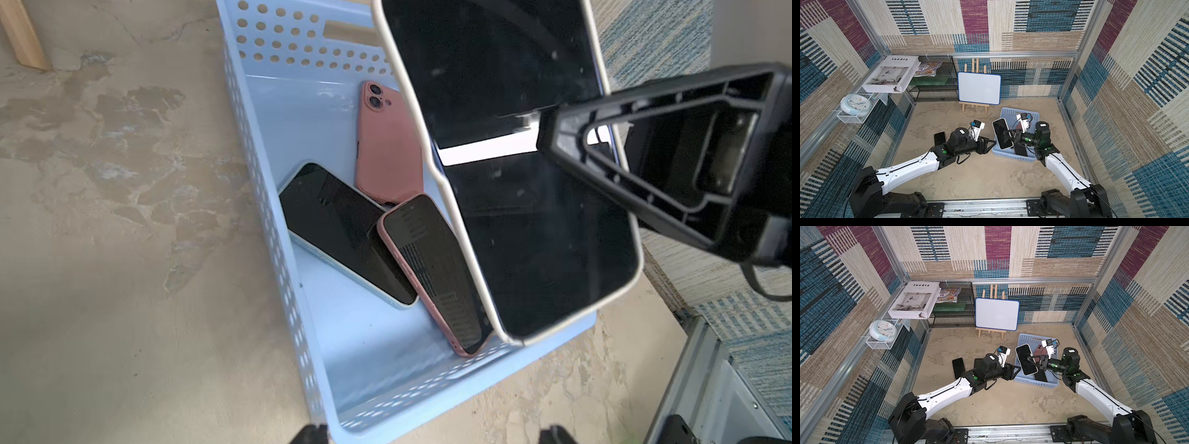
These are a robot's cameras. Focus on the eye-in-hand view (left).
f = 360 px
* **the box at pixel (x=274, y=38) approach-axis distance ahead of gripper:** 29 centimeters
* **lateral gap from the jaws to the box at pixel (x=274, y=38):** left by 14 centimeters
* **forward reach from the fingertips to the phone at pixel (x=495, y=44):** 7 centimeters
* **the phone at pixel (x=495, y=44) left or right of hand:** right
